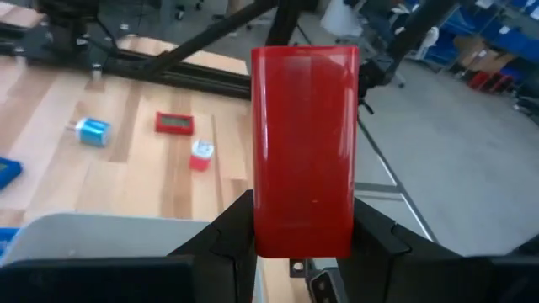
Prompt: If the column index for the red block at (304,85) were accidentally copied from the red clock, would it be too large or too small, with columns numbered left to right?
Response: too small

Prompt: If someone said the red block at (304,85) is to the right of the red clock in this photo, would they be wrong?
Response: no

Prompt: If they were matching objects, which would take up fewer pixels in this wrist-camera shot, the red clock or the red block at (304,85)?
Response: the red clock

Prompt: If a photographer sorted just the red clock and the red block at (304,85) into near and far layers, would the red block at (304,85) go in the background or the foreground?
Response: the foreground

